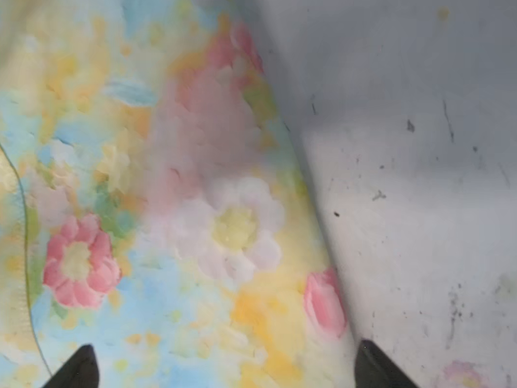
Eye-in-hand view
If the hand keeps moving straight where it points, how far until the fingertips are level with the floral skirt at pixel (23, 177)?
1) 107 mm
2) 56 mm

1

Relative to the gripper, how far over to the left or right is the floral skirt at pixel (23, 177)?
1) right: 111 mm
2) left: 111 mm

2

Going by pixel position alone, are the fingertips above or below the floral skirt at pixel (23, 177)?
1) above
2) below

2

